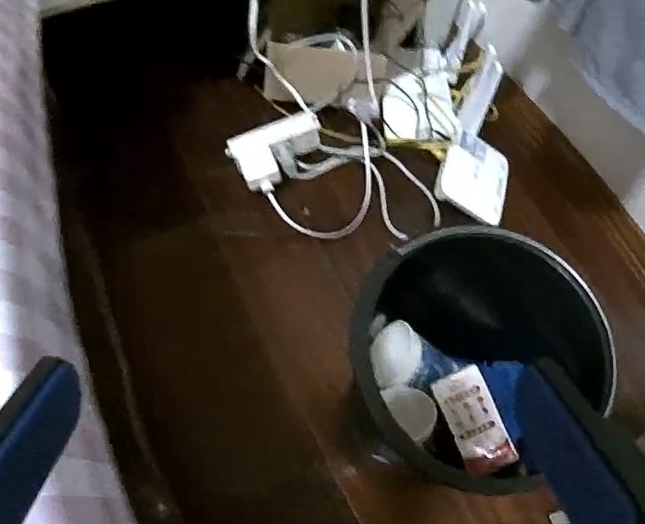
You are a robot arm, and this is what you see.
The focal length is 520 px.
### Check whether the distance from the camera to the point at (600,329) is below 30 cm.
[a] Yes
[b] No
[b]

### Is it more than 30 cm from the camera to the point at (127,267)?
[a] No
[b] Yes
[b]

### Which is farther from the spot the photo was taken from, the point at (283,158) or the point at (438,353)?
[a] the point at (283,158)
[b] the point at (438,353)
[a]

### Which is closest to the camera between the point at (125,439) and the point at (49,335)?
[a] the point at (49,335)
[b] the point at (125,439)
[a]

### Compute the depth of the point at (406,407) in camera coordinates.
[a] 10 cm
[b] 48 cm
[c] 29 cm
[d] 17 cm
[b]

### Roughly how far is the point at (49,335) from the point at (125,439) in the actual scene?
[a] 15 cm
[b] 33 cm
[b]

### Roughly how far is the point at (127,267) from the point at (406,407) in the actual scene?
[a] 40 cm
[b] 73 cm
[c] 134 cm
[a]

